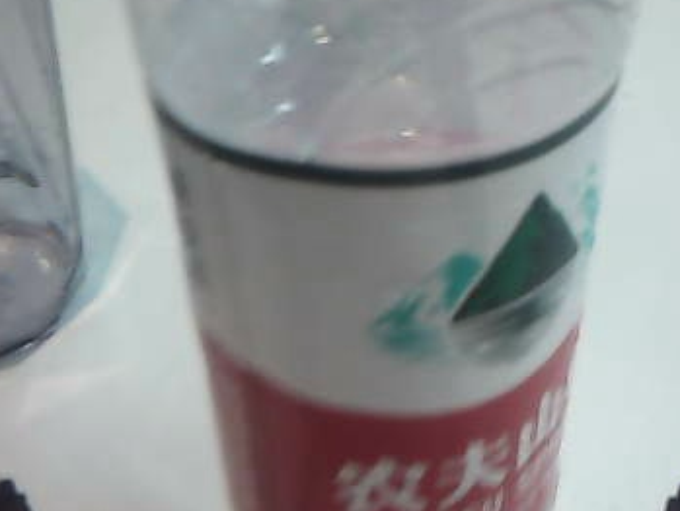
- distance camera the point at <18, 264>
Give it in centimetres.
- 24.3 cm
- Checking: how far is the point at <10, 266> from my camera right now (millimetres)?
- 242 mm
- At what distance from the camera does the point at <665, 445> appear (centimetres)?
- 21.4 cm
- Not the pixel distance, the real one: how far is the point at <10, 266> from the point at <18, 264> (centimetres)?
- 0.2 cm
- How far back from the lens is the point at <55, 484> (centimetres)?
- 21.8 cm
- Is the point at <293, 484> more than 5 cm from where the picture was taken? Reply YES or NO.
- YES
